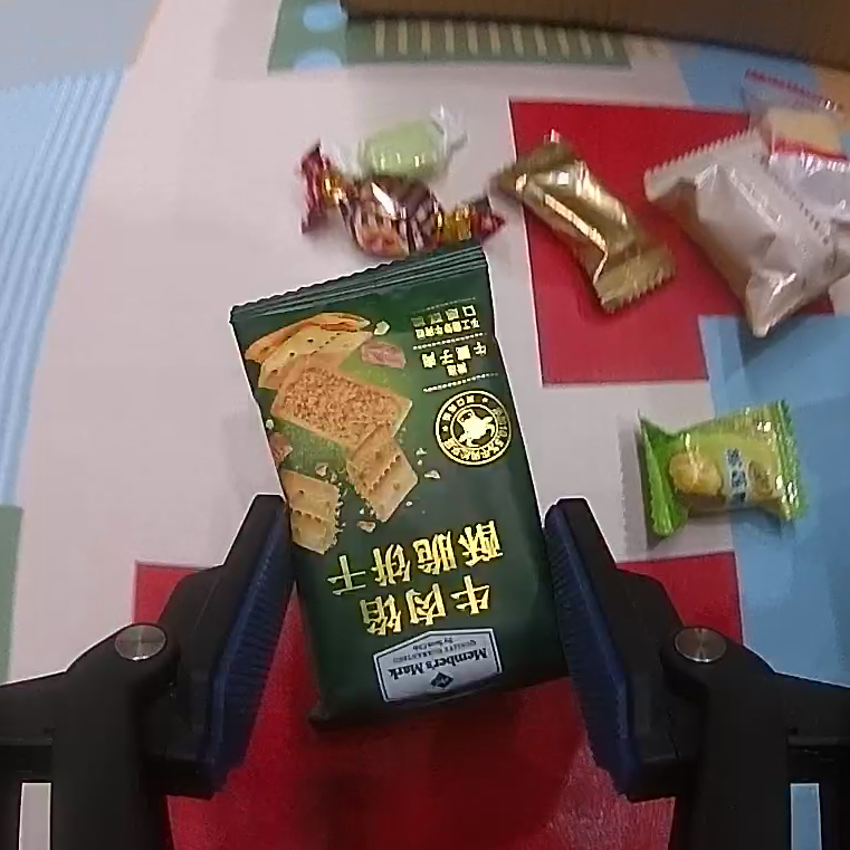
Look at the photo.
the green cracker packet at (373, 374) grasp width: 4.2 centimeters
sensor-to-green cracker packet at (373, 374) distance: 12.5 centimeters
